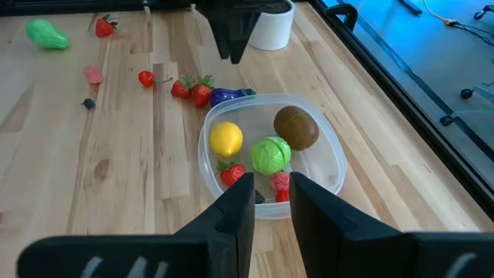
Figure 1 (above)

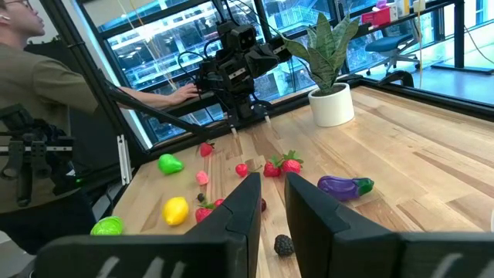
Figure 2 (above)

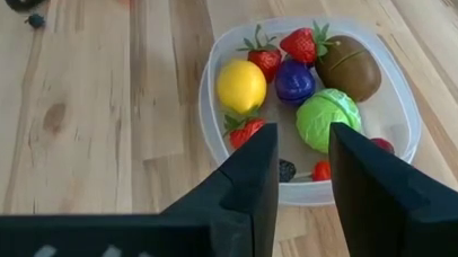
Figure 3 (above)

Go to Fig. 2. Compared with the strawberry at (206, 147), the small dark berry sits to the right in the photo.
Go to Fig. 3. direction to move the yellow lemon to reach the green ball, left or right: right
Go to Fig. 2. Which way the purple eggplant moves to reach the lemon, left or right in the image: left.
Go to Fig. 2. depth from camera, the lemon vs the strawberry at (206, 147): closer
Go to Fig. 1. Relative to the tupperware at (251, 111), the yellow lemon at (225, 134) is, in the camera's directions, 3 centimetres to the left, 4 centimetres down and 8 centimetres back.
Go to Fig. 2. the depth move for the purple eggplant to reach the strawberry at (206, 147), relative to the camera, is farther
